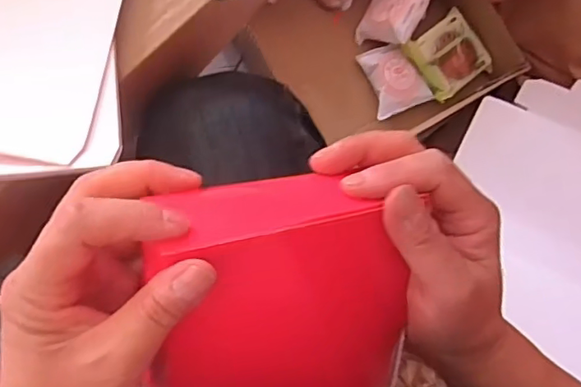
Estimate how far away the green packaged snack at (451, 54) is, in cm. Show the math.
Edges: (428, 29), (466, 84)
True span ≈ 9.2 cm
Apparent span = √((466 - 428)² + (84 - 29)²) = 67 px
Focal length ≈ 560 px
Distance from the camera = focal length × true span / apparent span = 560 × 9.2 / 67 = 76.9 cm
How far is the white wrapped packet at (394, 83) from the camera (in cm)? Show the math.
Edges: (378, 47), (405, 110)
True span ≈ 9.5 cm
Apparent span = √((405 - 378)² + (110 - 47)²) = 69 px
Distance from the camera = focal length × true span / apparent span = 560 × 9.5 / 69 = 77.1 cm
